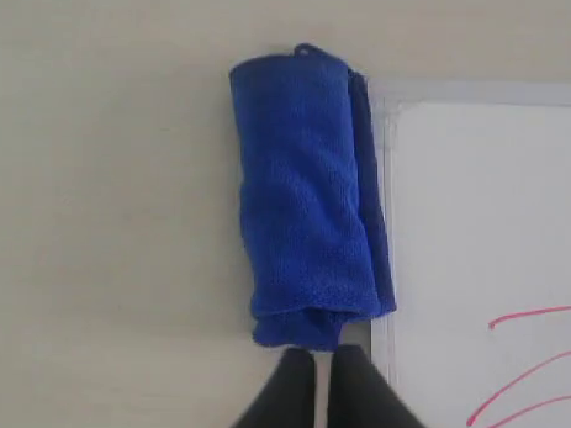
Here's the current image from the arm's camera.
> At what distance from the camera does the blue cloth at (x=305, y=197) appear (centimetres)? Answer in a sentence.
The blue cloth at (x=305, y=197) has a depth from the camera of 31.0 cm.
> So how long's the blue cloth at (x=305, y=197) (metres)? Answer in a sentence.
The maximum extent of the blue cloth at (x=305, y=197) is roughly 0.161 m.
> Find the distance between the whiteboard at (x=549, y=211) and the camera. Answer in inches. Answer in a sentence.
The camera sees the whiteboard at (x=549, y=211) at a depth of 14.1 in.
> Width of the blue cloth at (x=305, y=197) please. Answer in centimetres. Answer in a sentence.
The estimated width of the blue cloth at (x=305, y=197) is 7.7 cm.
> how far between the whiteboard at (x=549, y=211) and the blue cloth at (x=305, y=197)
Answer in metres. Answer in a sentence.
The Euclidean distance from the whiteboard at (x=549, y=211) to the blue cloth at (x=305, y=197) measures 0.150 m.
